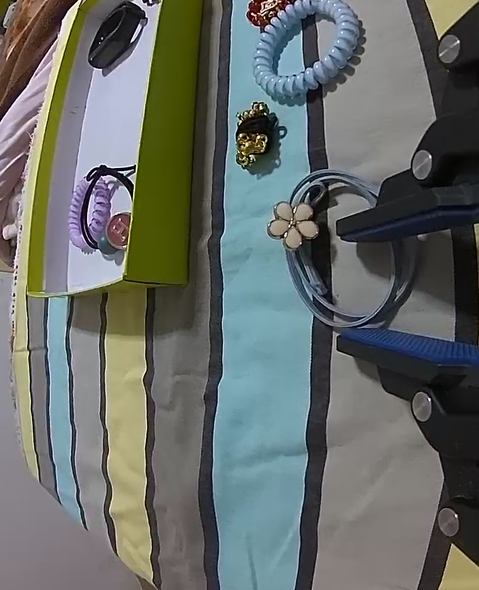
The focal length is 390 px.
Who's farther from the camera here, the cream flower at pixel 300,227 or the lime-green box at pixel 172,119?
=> The lime-green box.
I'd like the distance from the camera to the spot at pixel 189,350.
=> 180 millimetres.
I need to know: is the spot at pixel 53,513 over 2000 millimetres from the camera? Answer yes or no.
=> No.
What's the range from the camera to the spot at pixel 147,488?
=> 198 millimetres.
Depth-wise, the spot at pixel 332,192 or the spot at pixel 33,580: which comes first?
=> The spot at pixel 332,192.
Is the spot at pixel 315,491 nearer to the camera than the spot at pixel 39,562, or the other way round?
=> The spot at pixel 315,491.
